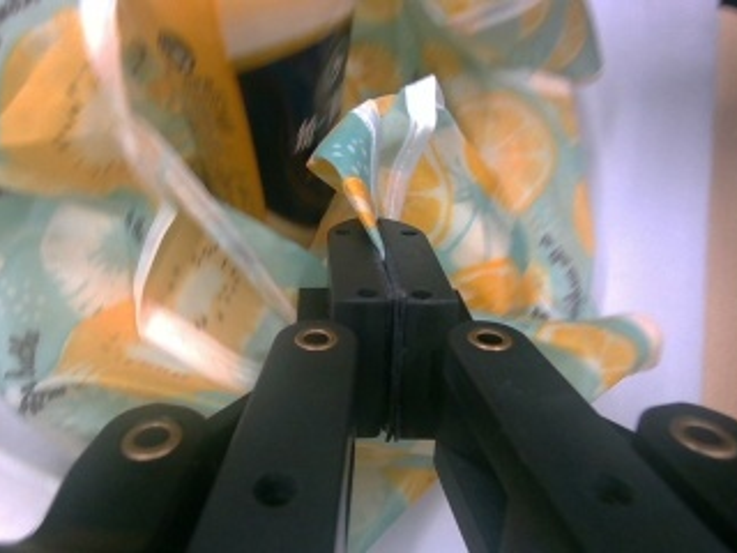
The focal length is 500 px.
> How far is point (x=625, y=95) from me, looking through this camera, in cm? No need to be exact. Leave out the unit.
27
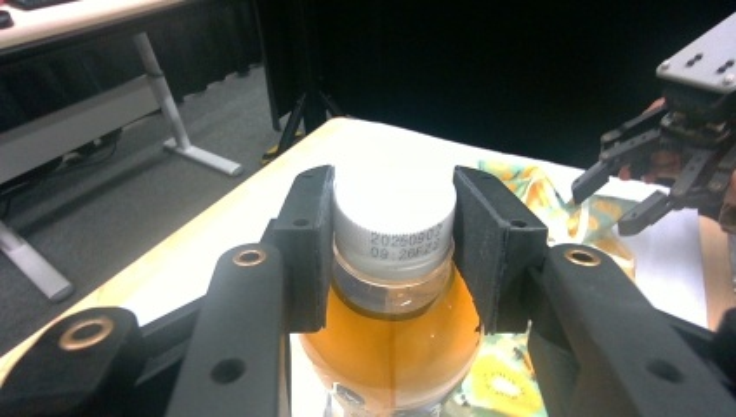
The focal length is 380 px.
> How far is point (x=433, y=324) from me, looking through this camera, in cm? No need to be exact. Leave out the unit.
11
